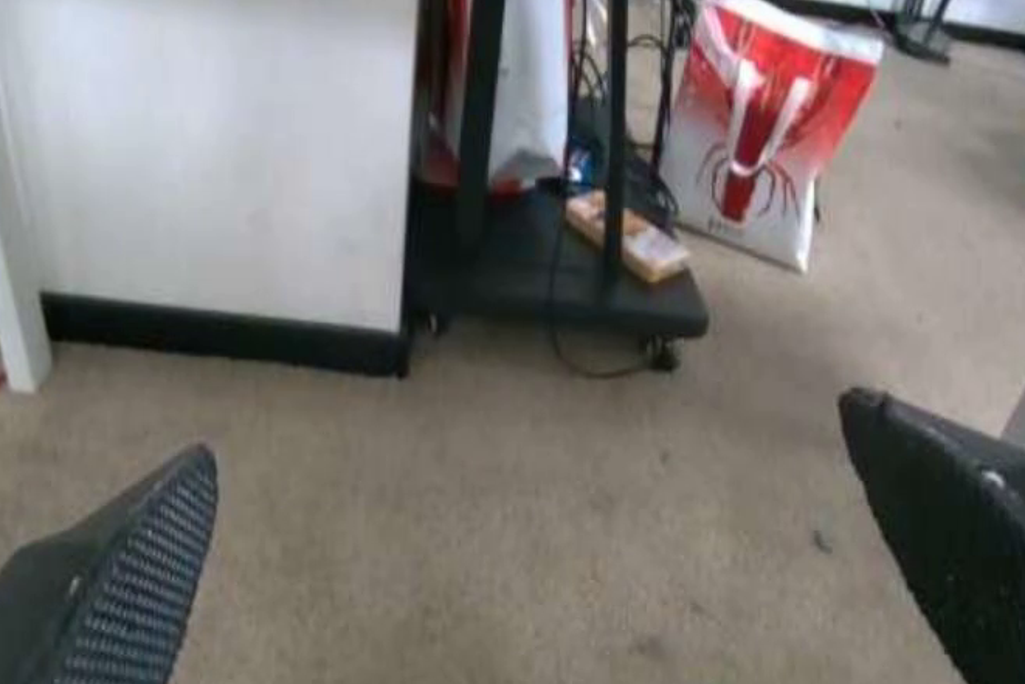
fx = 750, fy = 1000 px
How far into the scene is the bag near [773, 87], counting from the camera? about 119.7 centimeters
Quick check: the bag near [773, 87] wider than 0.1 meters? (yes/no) yes
